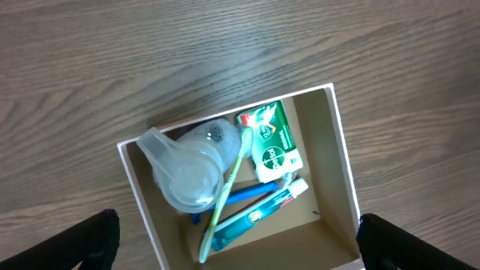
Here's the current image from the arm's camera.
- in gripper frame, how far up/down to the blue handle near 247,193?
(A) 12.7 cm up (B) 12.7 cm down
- (B) 12.7 cm down
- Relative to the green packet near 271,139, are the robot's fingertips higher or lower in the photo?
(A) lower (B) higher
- (A) lower
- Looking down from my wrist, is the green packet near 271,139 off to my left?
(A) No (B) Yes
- (A) No
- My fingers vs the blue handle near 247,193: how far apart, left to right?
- 0.9 cm right.
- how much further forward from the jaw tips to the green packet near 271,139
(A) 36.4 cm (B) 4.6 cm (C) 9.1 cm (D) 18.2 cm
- (D) 18.2 cm
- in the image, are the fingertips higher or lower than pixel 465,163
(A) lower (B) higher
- (A) lower
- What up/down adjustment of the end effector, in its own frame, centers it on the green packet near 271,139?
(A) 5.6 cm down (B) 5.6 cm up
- (A) 5.6 cm down
